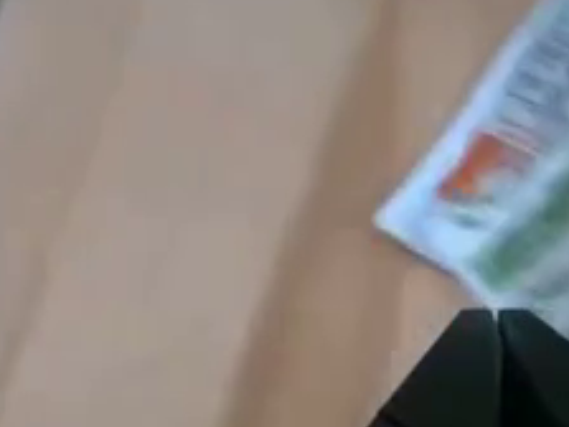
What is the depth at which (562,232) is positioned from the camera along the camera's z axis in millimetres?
132

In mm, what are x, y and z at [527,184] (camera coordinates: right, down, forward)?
(43, -5, 139)

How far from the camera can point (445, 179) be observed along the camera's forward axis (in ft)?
0.484

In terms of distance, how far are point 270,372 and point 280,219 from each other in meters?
0.031

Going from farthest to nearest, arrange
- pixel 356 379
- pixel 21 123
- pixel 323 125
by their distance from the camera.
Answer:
pixel 21 123
pixel 323 125
pixel 356 379

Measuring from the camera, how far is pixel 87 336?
6.88 inches

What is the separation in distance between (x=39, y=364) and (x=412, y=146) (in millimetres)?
88

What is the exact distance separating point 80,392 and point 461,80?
0.097 metres

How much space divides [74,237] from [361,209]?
0.223 feet

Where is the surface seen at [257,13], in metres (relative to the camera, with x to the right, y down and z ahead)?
(-0.005, -0.047, 0.198)

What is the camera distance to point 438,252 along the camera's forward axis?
5.60 inches

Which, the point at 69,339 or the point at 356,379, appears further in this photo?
the point at 69,339

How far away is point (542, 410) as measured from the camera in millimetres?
75

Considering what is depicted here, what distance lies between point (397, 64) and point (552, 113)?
3.9 centimetres

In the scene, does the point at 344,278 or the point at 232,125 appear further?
the point at 232,125

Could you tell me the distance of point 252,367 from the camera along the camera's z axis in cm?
15.4

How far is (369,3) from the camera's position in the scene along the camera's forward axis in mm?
183

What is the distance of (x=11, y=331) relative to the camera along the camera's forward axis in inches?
7.30

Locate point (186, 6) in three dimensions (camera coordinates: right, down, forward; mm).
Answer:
(-23, -52, 210)

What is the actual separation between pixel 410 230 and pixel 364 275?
0.041 feet

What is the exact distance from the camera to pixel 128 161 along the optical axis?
19.3 centimetres

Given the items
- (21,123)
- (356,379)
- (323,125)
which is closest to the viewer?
(356,379)

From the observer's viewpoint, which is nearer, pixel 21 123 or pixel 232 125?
pixel 232 125
